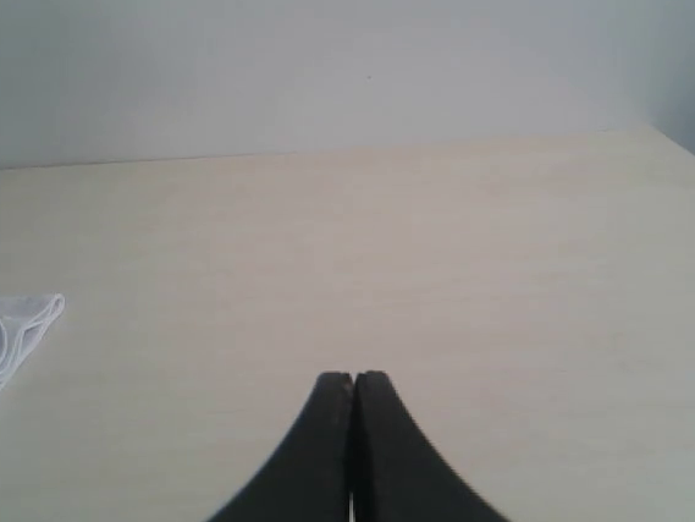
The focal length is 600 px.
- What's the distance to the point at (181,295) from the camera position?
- around 45.1 cm
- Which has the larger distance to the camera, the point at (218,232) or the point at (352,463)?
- the point at (218,232)
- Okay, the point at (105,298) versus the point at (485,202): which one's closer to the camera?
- the point at (105,298)
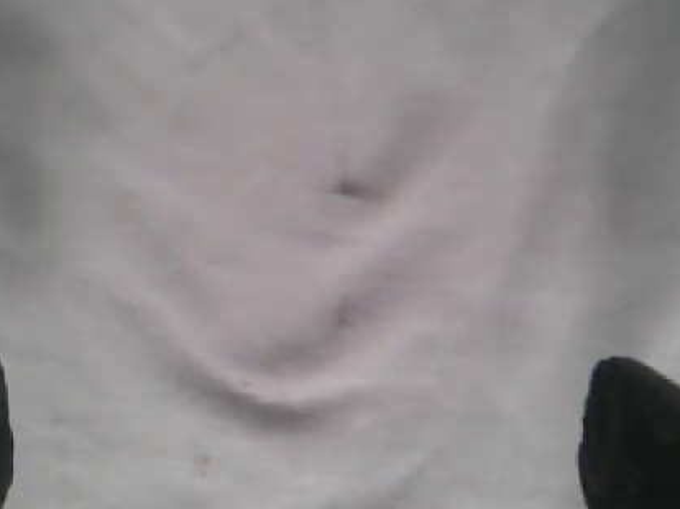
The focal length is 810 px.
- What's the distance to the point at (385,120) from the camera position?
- around 12.9 cm
